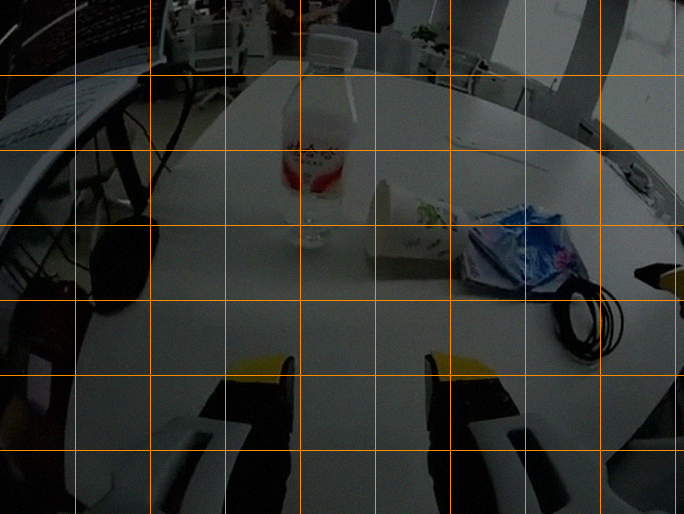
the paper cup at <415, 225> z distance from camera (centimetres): 21
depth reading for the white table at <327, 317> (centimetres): 21
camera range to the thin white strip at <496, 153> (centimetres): 50
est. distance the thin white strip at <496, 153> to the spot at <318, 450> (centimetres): 60
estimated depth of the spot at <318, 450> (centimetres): 14
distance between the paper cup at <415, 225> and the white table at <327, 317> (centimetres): 10
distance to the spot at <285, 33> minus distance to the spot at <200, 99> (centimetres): -52
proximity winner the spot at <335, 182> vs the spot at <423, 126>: spot at <335, 182>
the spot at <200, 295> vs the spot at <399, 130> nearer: spot at <200, 295>
